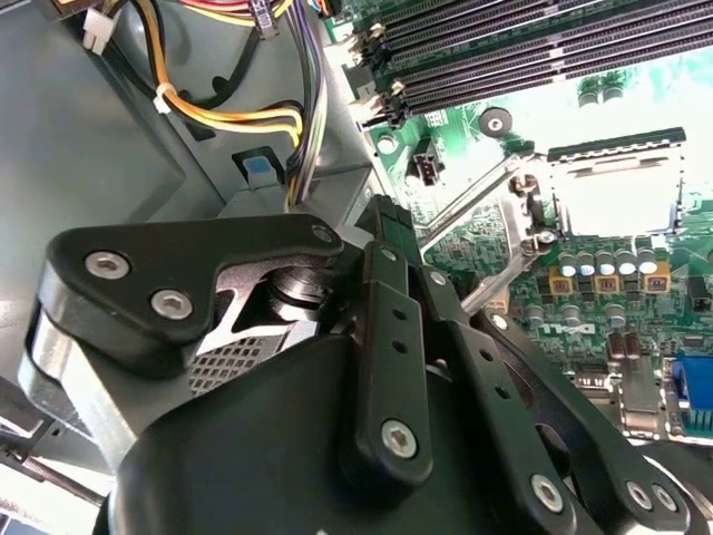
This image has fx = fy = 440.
Out of the point at [174, 50] and the point at [410, 52], the one further from the camera is the point at [174, 50].
A string stretched from the point at [410, 52] to the point at [140, 344] would measure 12.6 centimeters.
In the real scene, the point at [230, 268] and the point at [174, 50] are separated by 15.2 centimeters, point to point.
Measured from the camera, the point at [468, 424] is 8.4 centimeters away.
Of the two, the point at [476, 346] and the point at [407, 96], the farther is the point at [407, 96].
Measured from the camera, the closer of the point at [140, 344] and the point at [230, 268] is the point at [140, 344].
In the real scene, the point at [407, 96] and the point at [476, 346] are separated by 10.0 centimeters, point to point.
